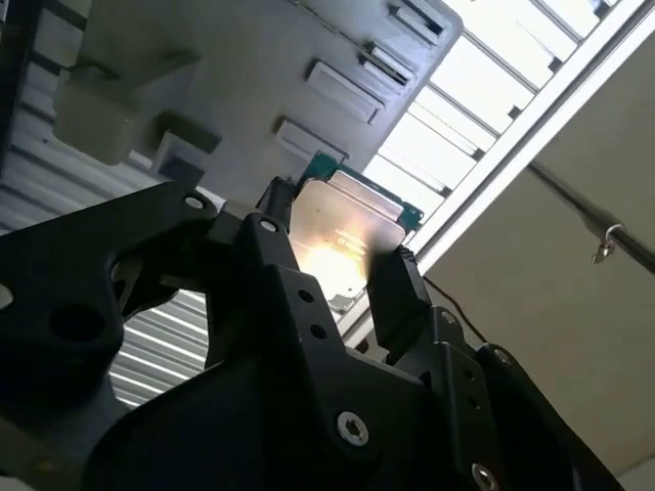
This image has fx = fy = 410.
<question>Of point [55, 208] and point [127, 131], which lies nearer to the camera?</question>
<answer>point [127, 131]</answer>
<question>depth from camera for point [115, 246]
(in mm)</question>
<answer>79 mm</answer>
<question>What's the depth to point [116, 99]? (in mm)</question>
<answer>168 mm</answer>
<question>Depth order question: does point [226, 327] come after point [581, 63] going away from the camera? Yes or no?</question>
<answer>no</answer>
<question>Estimate depth: point [225, 48]. (in mm)</question>
<answer>279 mm</answer>
